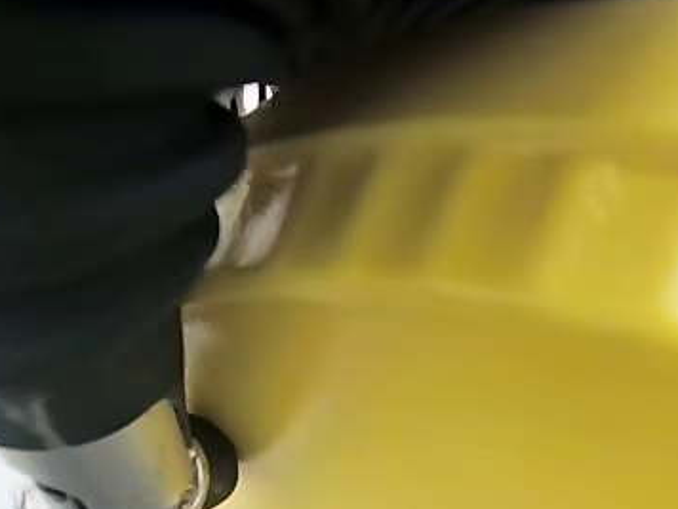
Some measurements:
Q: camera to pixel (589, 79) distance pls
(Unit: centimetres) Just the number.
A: 6.6
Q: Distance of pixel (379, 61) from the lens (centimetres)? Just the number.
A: 8.6
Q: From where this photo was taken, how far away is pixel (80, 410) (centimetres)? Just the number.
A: 7.0
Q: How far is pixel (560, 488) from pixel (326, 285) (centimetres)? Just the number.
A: 4.6
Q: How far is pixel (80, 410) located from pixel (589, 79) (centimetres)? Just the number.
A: 6.7
